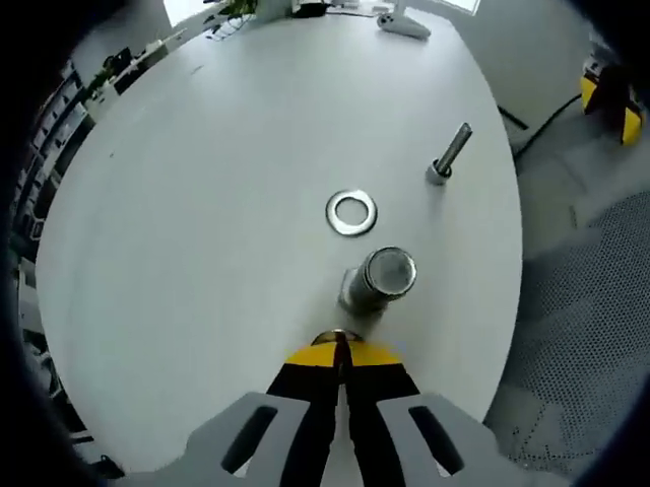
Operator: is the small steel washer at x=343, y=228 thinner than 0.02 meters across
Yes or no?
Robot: No
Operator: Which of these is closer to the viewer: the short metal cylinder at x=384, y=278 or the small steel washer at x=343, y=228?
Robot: short metal cylinder
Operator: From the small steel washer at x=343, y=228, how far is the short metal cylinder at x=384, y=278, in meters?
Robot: 0.081
